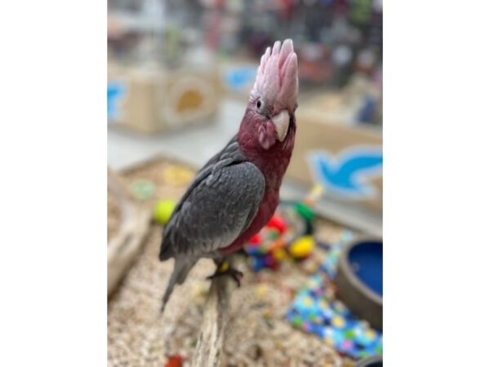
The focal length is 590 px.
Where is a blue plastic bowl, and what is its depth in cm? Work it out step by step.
Location: (363, 280)
Edge pixels: (358, 240), (373, 326)
Apparent size = sqrt((373 - 358)^2 + (326 - 240)^2) = 87 px
Physical size: about 15.0 cm
Depth = focal length * physical size / apparent size = 590 * 15.0 / 87 = 101.7 cm
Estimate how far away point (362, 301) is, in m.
0.976
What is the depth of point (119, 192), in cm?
113.2
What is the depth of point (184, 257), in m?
0.835
